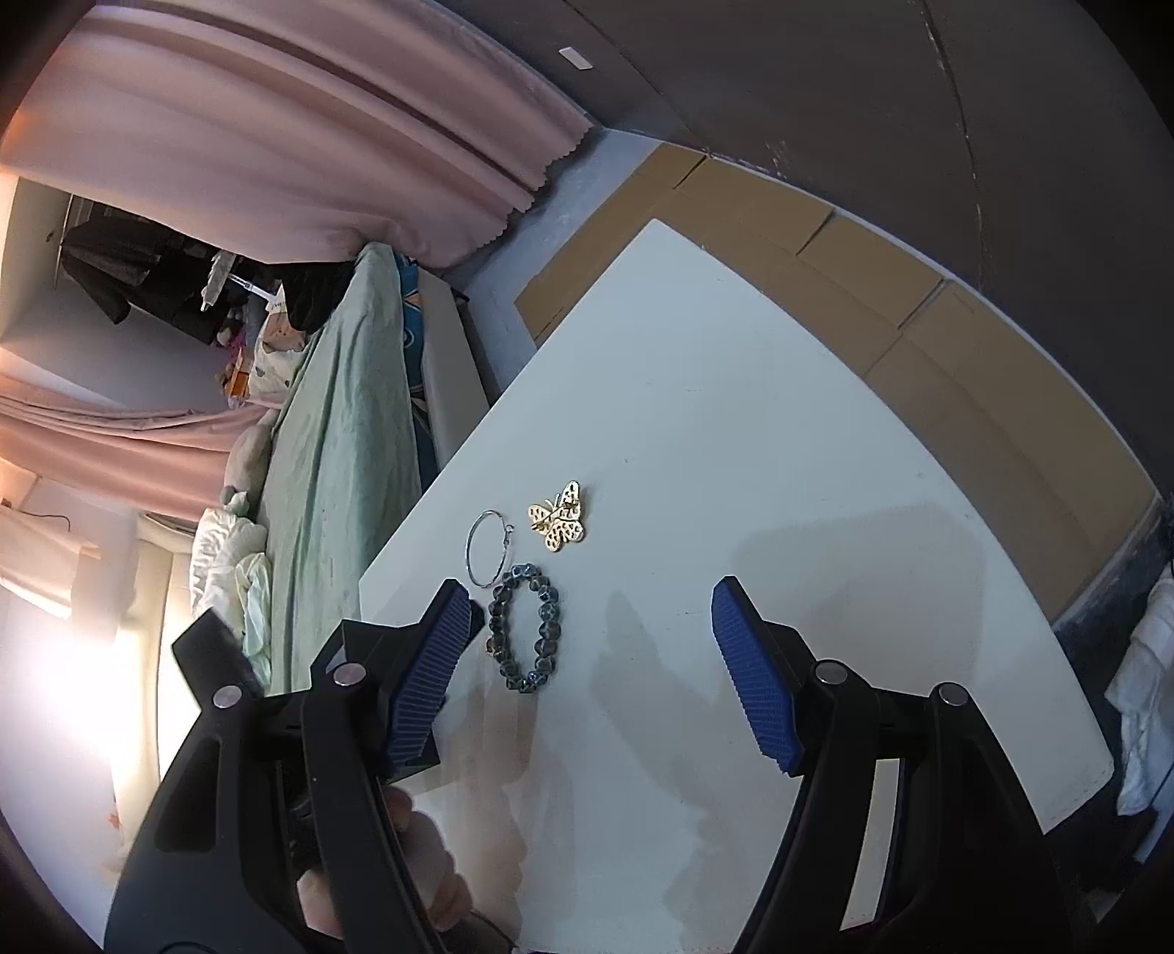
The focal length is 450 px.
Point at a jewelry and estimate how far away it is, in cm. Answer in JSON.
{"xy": [519, 574], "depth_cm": 24.6}
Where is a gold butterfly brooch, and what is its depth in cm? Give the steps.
Pixel: (560, 521)
Opposite edges: (553, 502), (577, 542)
Apparent span = sqrt((577 - 553)^2 + (542 - 502)^2) = 47 px
True span ≈ 2.6 cm
Distance from the camera = focal length * true span / apparent span = 450 * 2.6 / 47 = 24.9 cm
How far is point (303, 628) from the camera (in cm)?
56.5
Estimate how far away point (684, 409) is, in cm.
20.5
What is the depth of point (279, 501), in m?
1.015
